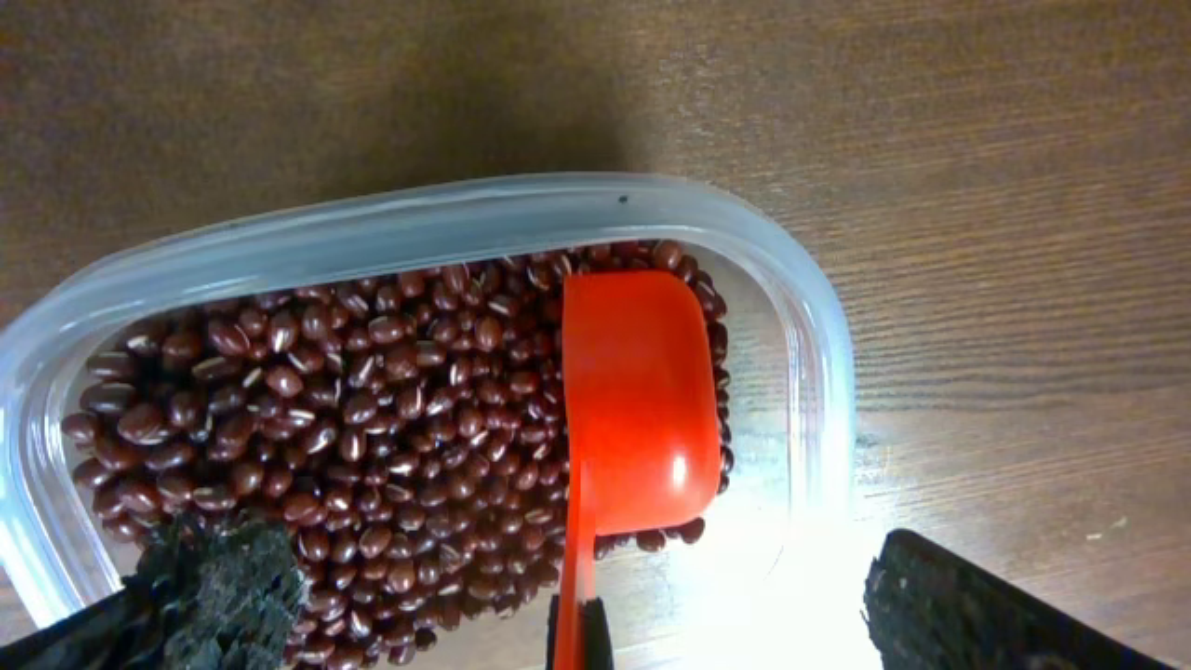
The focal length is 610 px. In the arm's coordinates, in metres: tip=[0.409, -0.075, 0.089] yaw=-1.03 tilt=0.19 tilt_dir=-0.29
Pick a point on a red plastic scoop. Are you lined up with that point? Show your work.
Red plastic scoop: at (639, 382)
Spot straight below the gripper: (559, 416)
Gap right in the picture ≈ 0.015 m
Gap up in the picture ≈ 0.015 m
Picture right, in the arm's axes = (cos(yaw), sin(yaw)) = (cos(-1.03), sin(-1.03)) = (0.515, -0.857)
Picture up, in the arm's axes = (-sin(yaw), cos(yaw)) = (0.857, 0.515)
Move = gap right × picture right + gap up × picture up = 0.015 × (0.515, -0.857) + 0.015 × (0.857, 0.515) = (0.021, -0.005) m
Goal = tip + move = (0.409, -0.075) + (0.021, -0.005) = (0.430, -0.080) m
Length of the move = √(0.021² + (-0.005)²) = 0.022 m
Lined up (within 0.02 m)? 0.022 ≥ 0.02, so no
